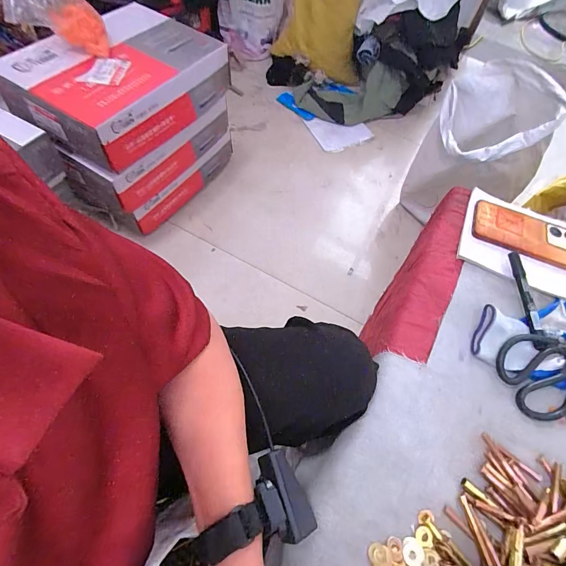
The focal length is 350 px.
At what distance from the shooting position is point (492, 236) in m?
0.492

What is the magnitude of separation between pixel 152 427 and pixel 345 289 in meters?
0.738

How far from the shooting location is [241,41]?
1.206 meters

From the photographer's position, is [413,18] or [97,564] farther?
[413,18]

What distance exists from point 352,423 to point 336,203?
81.9cm

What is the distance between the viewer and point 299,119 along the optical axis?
1216 millimetres

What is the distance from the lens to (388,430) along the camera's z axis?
38.1 cm

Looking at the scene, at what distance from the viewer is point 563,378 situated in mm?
405

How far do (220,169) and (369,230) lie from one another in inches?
19.70

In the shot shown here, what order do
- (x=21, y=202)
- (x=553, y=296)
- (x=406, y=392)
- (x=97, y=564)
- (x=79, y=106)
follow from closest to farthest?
(x=21, y=202), (x=97, y=564), (x=406, y=392), (x=553, y=296), (x=79, y=106)

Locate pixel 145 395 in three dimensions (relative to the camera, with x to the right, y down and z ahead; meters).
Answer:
(-0.108, 0.088, 0.290)

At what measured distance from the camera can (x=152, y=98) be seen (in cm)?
67.4

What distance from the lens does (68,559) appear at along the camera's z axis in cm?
24.1

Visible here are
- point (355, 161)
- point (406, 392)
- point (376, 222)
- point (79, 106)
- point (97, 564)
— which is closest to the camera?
point (97, 564)

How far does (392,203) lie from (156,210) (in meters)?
0.709

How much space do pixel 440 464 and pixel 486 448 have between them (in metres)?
0.059

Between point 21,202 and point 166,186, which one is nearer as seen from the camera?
point 21,202

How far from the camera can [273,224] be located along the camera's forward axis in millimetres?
1044

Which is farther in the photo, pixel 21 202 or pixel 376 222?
pixel 376 222

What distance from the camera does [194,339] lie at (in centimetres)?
32.7

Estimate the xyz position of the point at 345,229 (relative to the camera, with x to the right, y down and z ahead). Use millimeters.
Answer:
(195, -167, 1040)

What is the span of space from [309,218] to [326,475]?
804 millimetres

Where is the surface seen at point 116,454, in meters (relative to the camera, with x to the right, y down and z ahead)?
(-0.121, 0.125, 0.272)
